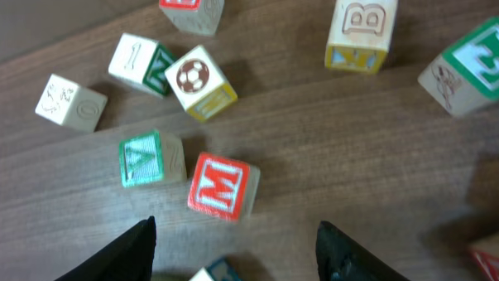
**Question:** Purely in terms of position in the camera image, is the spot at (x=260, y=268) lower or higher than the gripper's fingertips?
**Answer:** The spot at (x=260, y=268) is lower in the camera image.

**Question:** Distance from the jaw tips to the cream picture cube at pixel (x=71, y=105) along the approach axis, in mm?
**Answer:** Still 104 millimeters.

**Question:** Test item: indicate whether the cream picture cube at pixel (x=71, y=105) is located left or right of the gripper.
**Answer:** Left for the cream picture cube at pixel (x=71, y=105).

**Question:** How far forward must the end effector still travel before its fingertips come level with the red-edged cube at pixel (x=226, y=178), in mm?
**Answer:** Roughly 49 millimeters.

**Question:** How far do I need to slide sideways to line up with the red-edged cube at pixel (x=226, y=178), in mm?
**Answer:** Roughly 5 millimeters to the left for the red-edged cube at pixel (x=226, y=178).

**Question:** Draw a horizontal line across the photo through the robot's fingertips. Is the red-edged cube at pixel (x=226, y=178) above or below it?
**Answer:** In the photo, the red-edged cube at pixel (x=226, y=178) is above the robot's fingertips.

